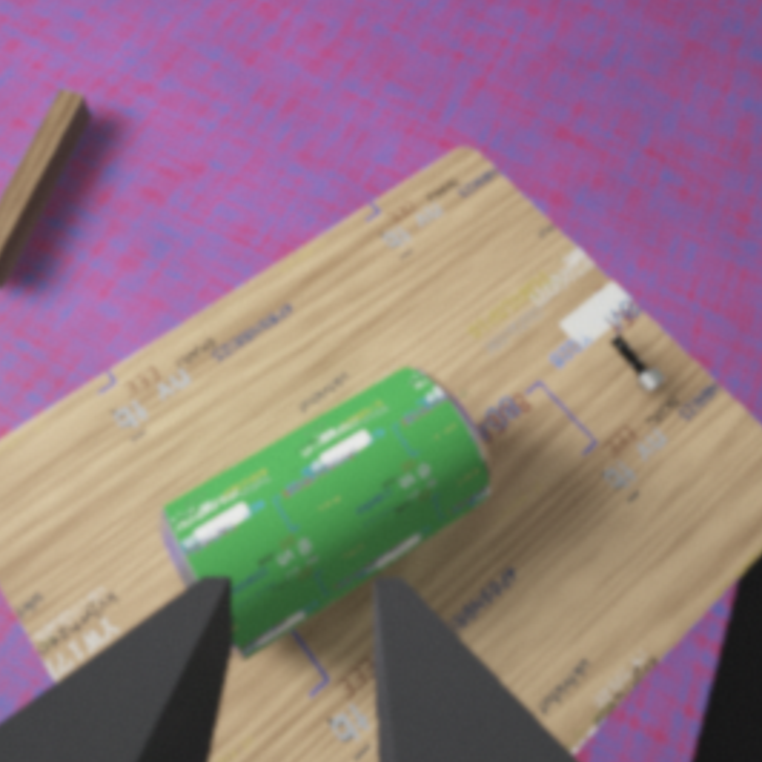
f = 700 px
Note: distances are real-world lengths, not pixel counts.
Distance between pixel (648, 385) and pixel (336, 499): 17.8 centimeters
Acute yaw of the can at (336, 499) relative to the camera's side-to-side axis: 33°
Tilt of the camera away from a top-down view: 22°
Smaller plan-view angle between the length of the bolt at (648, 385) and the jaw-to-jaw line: 58°
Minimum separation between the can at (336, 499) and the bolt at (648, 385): 10.4 centimeters
